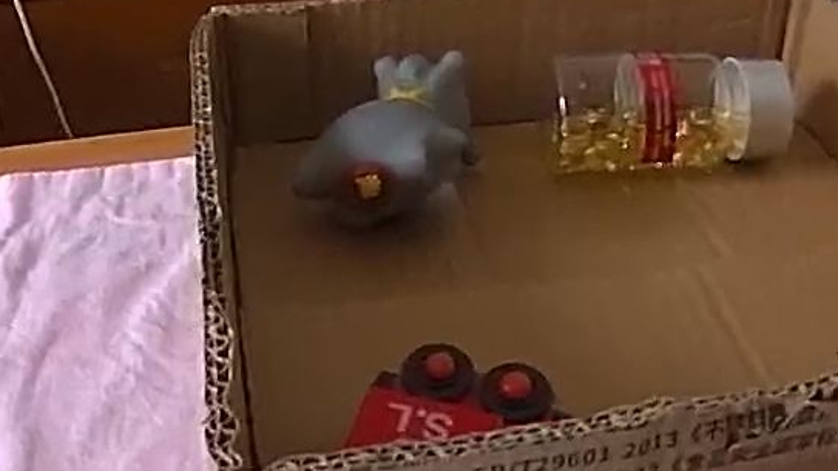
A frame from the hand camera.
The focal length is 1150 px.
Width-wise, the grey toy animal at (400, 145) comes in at 4.1 cm.
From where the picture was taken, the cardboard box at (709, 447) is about 24.9 cm away.
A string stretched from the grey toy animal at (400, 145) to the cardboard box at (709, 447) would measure 16.3 cm.
